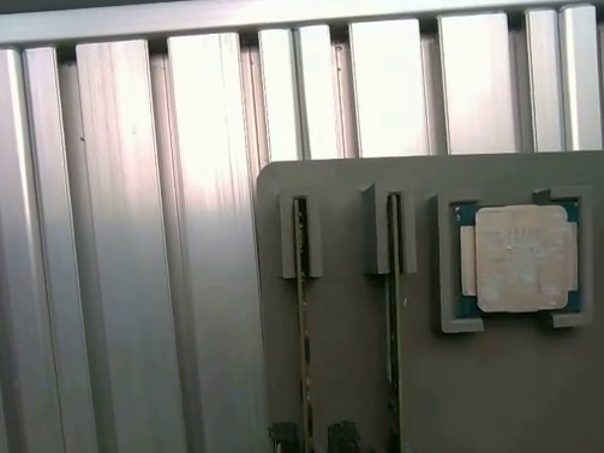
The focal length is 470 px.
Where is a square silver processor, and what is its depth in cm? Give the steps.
Location: (524, 242)
Edge pixels: (525, 206), (525, 311)
Span in the image = 311 − 206 = 105 px
Real span ≈ 4.3 cm
Depth = focal length × real span ÷ span in the image = 470 × 4.3 ÷ 105 = 19.2 cm
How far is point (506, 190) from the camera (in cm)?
20.3
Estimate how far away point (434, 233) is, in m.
0.201
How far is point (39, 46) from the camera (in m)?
0.204
